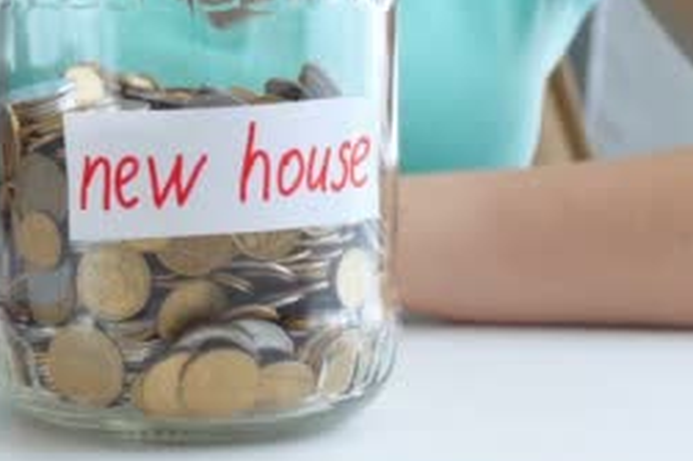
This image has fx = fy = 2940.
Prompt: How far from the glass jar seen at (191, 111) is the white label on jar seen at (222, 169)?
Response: 1.8 cm

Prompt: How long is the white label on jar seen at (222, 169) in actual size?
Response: 7.8 cm

